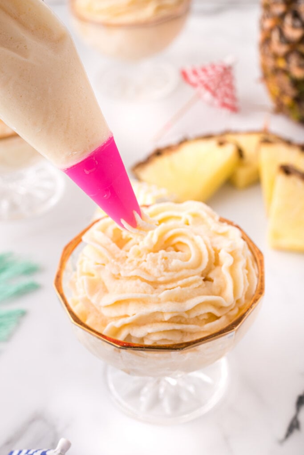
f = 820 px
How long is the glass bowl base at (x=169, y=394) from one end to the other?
Roughly 57 mm.
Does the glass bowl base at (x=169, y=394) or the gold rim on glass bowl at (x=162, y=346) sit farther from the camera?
The glass bowl base.
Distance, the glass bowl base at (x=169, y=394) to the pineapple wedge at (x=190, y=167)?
Roughly 158 mm.
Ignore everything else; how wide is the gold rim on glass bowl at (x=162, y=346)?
Roughly 88 mm.
